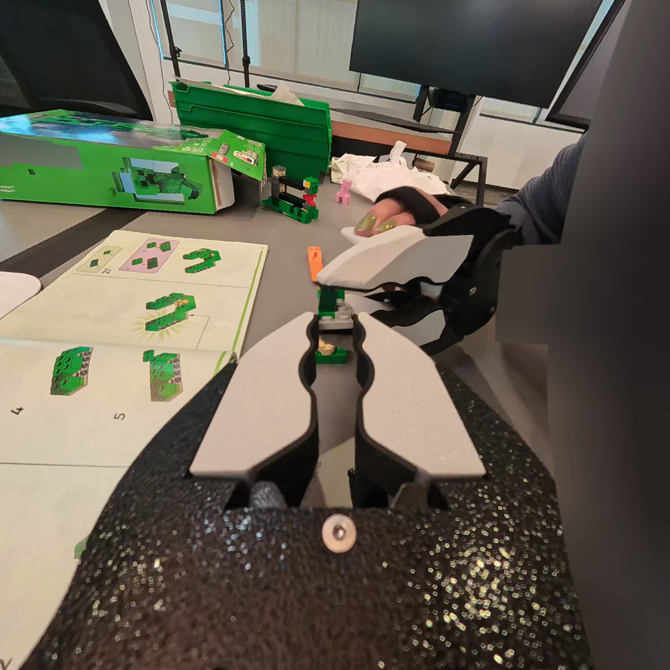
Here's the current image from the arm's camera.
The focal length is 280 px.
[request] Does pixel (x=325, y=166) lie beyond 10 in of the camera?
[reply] Yes
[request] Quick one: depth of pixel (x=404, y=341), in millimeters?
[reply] 106 mm
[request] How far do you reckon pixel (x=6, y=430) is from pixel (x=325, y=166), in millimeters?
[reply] 613 mm
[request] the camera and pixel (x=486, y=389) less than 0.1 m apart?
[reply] No
